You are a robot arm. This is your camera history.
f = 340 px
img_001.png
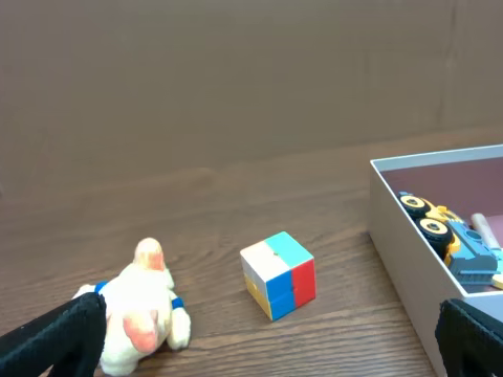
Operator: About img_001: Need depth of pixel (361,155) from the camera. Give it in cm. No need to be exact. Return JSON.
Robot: {"estimate_cm": 56}
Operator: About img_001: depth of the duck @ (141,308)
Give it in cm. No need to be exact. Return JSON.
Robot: {"estimate_cm": 24}
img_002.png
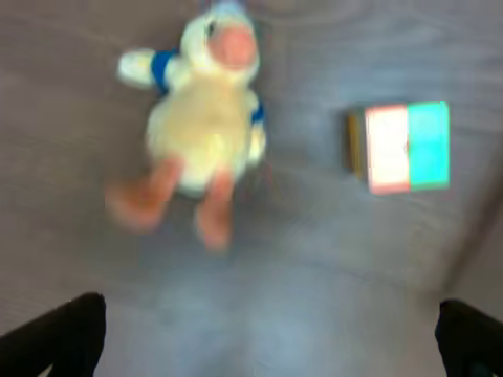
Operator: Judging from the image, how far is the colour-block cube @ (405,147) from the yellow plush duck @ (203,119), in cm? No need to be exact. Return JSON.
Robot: {"estimate_cm": 13}
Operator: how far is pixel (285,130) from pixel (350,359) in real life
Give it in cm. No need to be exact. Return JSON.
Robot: {"estimate_cm": 21}
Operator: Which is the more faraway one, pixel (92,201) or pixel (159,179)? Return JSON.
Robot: {"estimate": "pixel (92,201)"}
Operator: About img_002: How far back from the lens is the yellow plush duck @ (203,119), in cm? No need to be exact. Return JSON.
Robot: {"estimate_cm": 20}
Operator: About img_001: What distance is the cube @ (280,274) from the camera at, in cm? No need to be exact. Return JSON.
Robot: {"estimate_cm": 28}
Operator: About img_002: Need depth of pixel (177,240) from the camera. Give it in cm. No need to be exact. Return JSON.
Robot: {"estimate_cm": 29}
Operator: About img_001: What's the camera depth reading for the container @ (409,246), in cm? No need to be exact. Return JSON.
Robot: {"estimate_cm": 26}
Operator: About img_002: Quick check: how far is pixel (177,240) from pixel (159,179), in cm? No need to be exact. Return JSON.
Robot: {"estimate_cm": 10}
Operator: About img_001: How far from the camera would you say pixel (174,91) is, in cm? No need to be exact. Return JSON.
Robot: {"estimate_cm": 55}
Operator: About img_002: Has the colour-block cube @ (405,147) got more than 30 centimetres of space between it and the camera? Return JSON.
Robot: {"estimate": false}
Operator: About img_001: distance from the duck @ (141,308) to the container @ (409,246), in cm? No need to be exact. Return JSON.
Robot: {"estimate_cm": 20}
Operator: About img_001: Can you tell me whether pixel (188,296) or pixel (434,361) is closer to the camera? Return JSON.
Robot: {"estimate": "pixel (434,361)"}
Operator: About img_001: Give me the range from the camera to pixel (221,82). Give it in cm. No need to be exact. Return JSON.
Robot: {"estimate_cm": 55}
